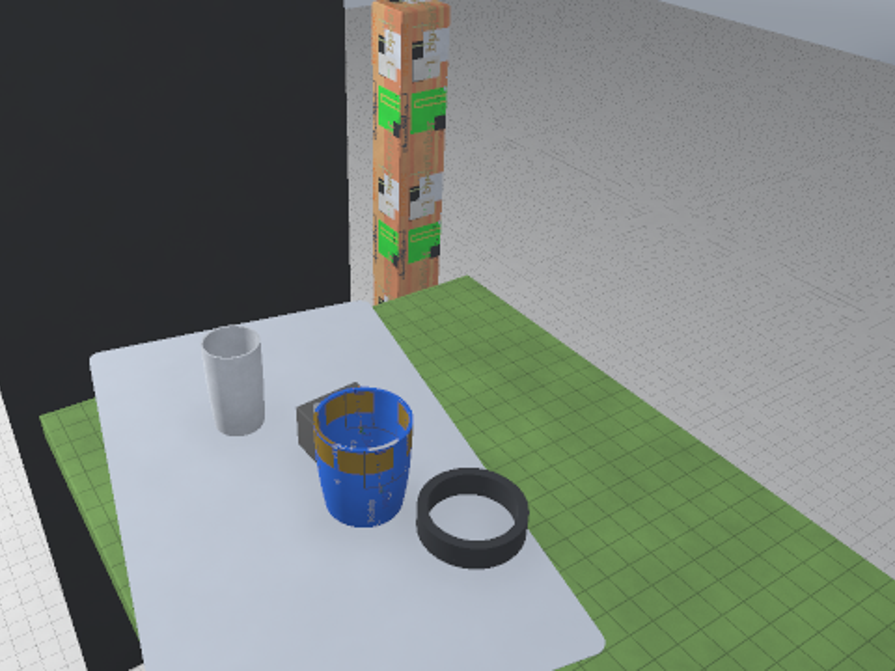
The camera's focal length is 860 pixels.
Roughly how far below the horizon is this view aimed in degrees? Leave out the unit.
34

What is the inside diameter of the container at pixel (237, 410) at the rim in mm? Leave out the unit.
51

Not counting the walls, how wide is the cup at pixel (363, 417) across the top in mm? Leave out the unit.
76

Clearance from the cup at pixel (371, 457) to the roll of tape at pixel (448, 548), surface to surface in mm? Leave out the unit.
12

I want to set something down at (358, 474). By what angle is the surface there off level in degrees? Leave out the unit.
88

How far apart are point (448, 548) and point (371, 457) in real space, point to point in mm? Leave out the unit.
97

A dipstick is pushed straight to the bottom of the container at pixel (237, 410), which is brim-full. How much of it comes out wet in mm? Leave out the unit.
91

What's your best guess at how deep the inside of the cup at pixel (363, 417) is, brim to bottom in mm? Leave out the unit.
87

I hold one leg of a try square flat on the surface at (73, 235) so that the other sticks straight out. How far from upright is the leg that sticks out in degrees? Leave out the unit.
90

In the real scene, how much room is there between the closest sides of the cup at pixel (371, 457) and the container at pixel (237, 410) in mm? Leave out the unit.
96

